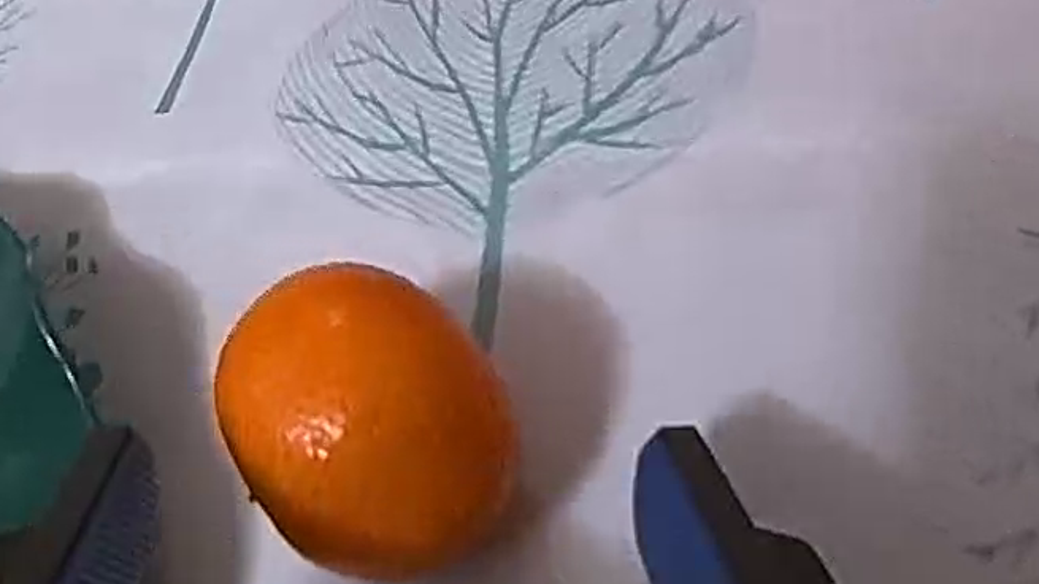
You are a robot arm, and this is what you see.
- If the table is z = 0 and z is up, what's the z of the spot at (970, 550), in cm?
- roughly 0.0 centimetres
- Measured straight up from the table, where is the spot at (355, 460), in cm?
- roughly 3.8 centimetres
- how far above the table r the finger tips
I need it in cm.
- roughly 2.2 centimetres
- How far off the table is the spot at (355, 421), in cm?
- roughly 4.0 centimetres
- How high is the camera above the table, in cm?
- roughly 14.2 centimetres
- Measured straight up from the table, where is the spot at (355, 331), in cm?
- roughly 4.2 centimetres
